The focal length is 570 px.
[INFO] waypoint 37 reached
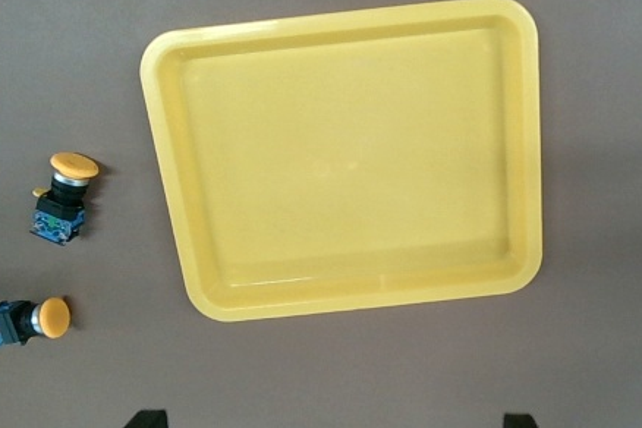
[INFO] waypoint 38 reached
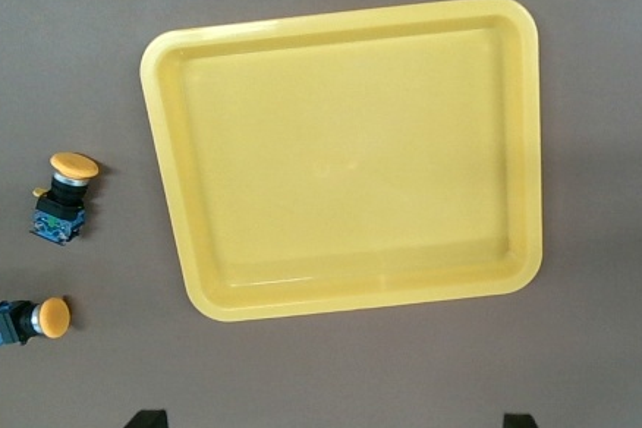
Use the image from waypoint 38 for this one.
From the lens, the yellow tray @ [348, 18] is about 47cm away.
